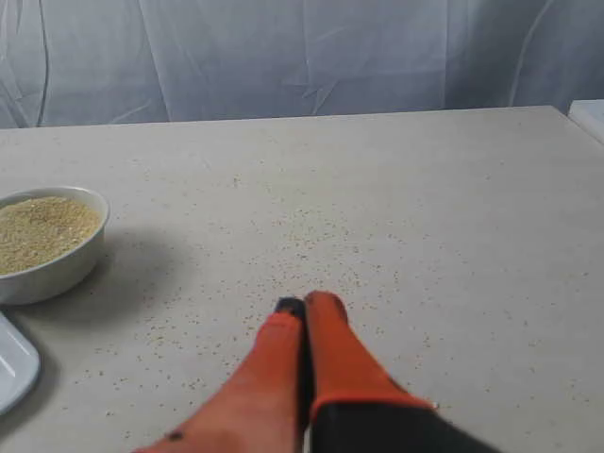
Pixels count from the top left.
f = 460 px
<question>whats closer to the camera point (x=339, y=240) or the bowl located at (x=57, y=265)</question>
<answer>the bowl located at (x=57, y=265)</answer>
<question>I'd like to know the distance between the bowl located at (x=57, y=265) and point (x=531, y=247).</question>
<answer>39.4 cm</answer>
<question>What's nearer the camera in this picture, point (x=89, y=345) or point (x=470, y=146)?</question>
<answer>point (x=89, y=345)</answer>
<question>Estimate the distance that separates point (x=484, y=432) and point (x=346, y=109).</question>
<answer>60.8 cm</answer>
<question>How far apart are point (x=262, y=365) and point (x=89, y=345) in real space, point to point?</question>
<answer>30.6 cm</answer>
